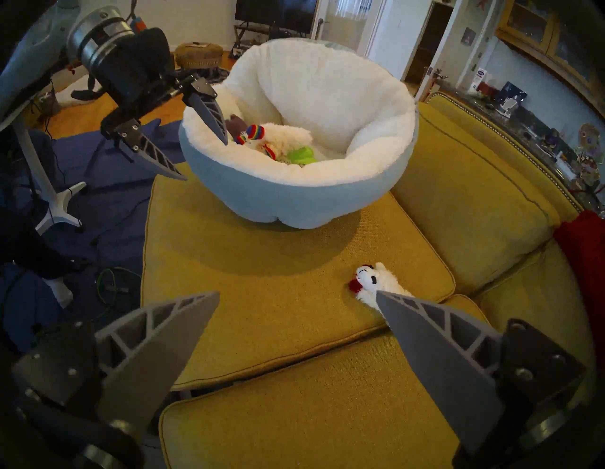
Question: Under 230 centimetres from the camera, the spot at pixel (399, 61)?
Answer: No

